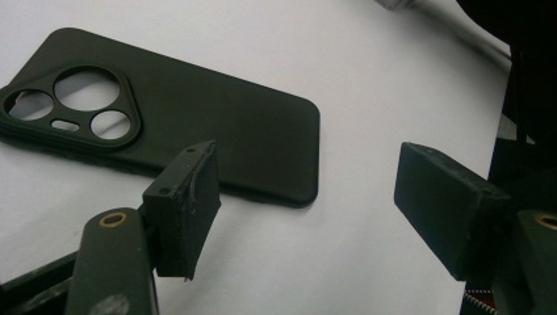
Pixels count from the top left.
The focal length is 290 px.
Q: distance between the black case at pixel (x=199, y=125) and the point at (x=117, y=106), in millimetres? No need to be exact. Leave out the unit.
42
Q: distance between the point at (x=363, y=248) and the point at (x=97, y=222), in millimetres? No need to be exact. Leave out the unit.
139
Q: distance between the point at (x=83, y=116) and the point at (x=400, y=104), in millimetres? No need to be exact. Leave out the unit.
223
Q: distance between the point at (x=398, y=259) and the point at (x=323, y=286), in millimetres? No need to be exact. Leave out the unit.
53
Which one is more in the foreground, the point at (x=83, y=116) or the point at (x=398, y=259)?
point at (x=83, y=116)
